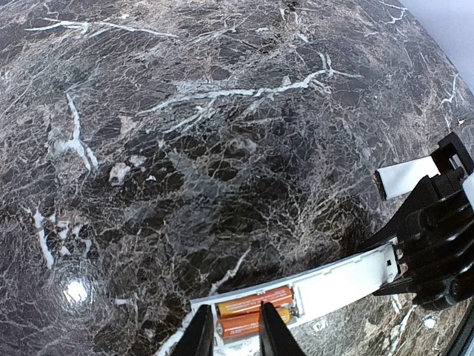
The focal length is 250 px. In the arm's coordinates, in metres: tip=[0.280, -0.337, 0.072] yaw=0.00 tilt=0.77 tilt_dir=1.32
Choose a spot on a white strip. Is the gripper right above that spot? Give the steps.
White strip: pixel (407, 178)
Going straight down, the gripper lands at: (221, 301)
Gap right in the image ≈ 0.188 m
Gap up in the image ≈ 0.086 m
Image right, in the arm's axes = (cos(yaw), sin(yaw)) = (cos(0.00), sin(0.00)) = (1.000, 0.000)
Image up, in the arm's axes = (-sin(yaw), cos(yaw)) = (0.000, 1.000)
Move = gap right × image right + gap up × image up = 0.188 × (1.000, 0.000) + 0.086 × (0.000, 1.000) = (0.188, 0.086) m
New position = tip + move = (0.280, -0.337) + (0.188, 0.086) = (0.468, -0.251) m
Length of the move = √(0.188² + 0.086²) = 0.207 m
Lined up (within 0.02 m)? 0.207 ≥ 0.02, so no
